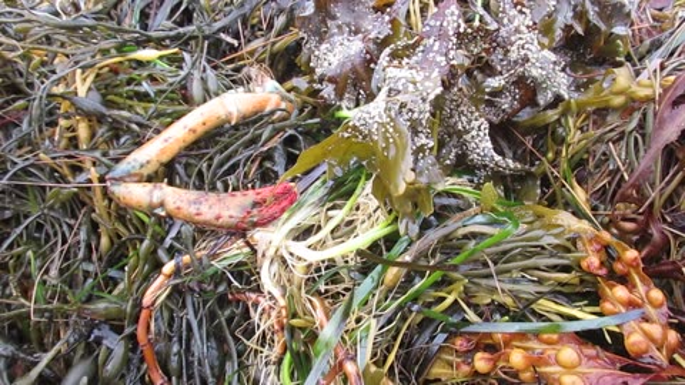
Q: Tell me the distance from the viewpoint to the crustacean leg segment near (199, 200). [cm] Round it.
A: 38
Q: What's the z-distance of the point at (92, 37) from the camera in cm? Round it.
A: 45
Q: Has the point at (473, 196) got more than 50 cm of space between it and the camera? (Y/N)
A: N
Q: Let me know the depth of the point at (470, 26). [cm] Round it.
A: 39
